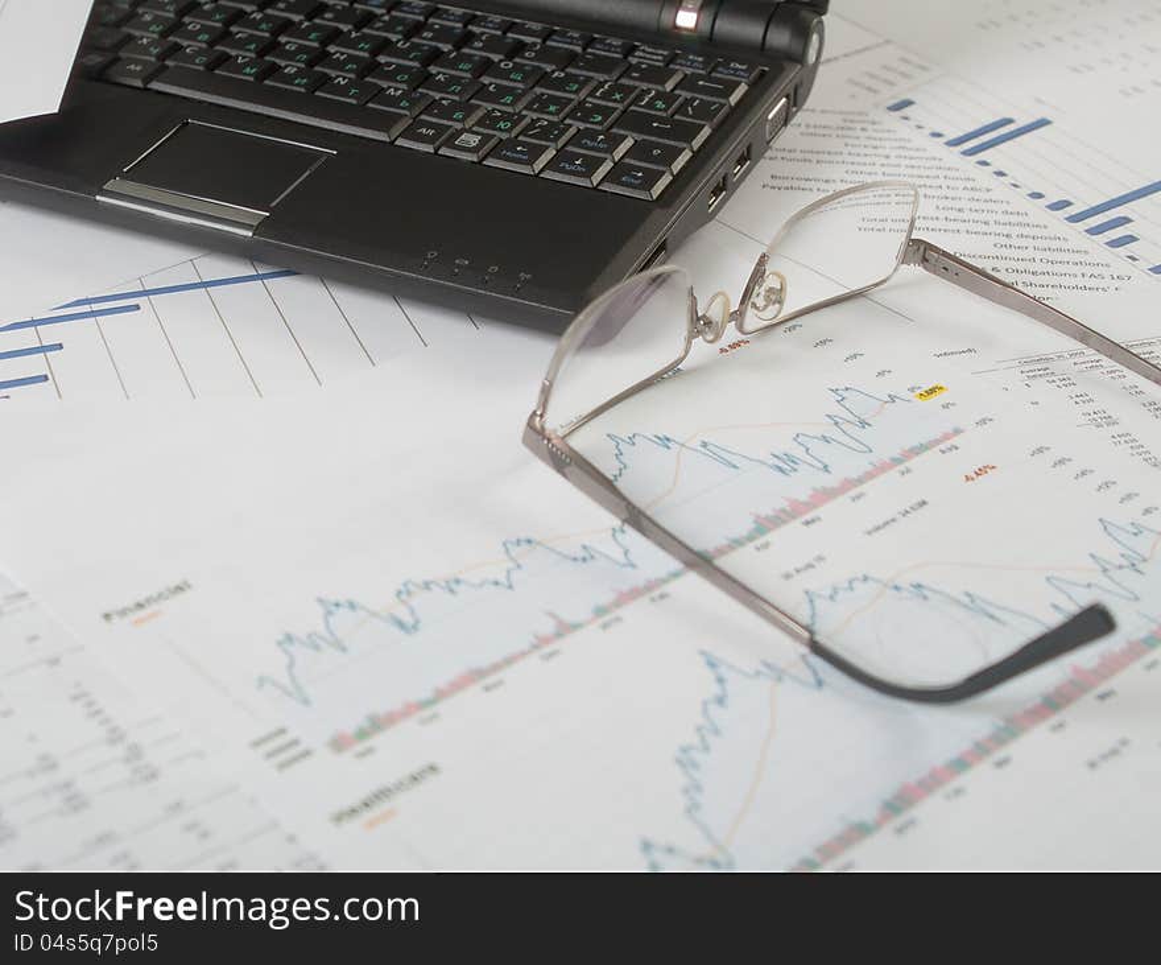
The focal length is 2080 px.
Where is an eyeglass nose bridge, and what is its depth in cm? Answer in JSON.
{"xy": [744, 304], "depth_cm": 42.6}
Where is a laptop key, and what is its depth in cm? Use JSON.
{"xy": [275, 103], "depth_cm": 45.7}
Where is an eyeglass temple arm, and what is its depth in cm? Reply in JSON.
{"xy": [785, 622], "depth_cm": 36.0}
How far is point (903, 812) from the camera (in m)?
0.34
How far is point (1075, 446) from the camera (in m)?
0.40
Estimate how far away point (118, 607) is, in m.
0.36
